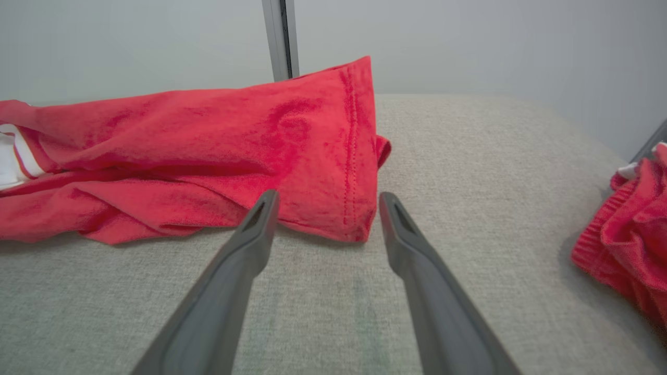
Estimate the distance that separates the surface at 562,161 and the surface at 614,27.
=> 23.7 inches
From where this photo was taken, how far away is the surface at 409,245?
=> 3.2 inches
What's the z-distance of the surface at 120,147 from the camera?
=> 6.1 inches
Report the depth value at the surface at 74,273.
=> 5.7 inches
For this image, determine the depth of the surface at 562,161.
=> 9.2 inches
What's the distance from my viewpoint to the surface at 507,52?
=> 22.6 inches
